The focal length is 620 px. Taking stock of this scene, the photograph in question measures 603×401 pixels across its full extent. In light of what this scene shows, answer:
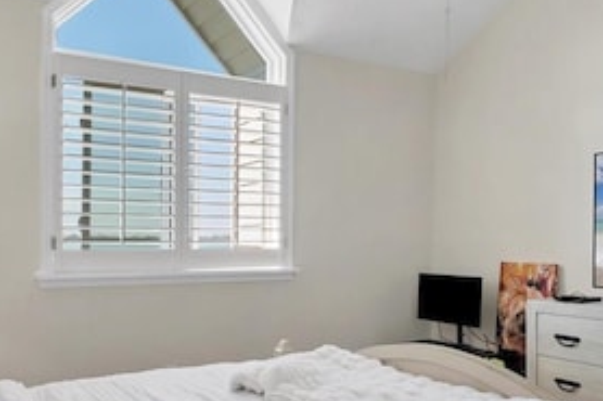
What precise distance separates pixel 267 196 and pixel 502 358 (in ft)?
5.43

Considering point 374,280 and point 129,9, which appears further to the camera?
point 374,280

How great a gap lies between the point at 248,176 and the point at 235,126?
29 centimetres

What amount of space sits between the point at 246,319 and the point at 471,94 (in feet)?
6.79

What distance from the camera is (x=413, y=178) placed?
14.0 ft

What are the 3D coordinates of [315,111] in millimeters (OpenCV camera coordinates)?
(76, -531, 3846)

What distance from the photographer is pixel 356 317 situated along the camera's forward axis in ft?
12.9

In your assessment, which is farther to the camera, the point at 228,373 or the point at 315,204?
the point at 315,204

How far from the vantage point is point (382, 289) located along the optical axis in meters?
4.06

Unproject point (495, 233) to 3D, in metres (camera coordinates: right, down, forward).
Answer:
(1.19, 0.21, 3.91)

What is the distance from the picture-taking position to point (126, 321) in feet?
10.2

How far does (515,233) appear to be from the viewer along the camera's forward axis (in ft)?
12.4

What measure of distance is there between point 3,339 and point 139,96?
4.52 ft

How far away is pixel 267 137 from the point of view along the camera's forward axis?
371 cm

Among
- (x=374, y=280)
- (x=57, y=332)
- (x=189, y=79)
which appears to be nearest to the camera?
(x=57, y=332)

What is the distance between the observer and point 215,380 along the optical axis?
81.8 inches

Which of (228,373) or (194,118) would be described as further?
(194,118)

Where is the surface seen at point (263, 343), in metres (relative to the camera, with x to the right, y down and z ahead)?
(-0.23, 0.84, 3.56)

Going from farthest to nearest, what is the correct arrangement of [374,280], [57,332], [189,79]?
[374,280], [189,79], [57,332]

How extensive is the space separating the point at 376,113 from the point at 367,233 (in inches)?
30.5

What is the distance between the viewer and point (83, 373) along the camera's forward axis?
2.97 meters

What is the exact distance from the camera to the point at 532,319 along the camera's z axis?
322 centimetres

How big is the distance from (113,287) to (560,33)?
284 centimetres
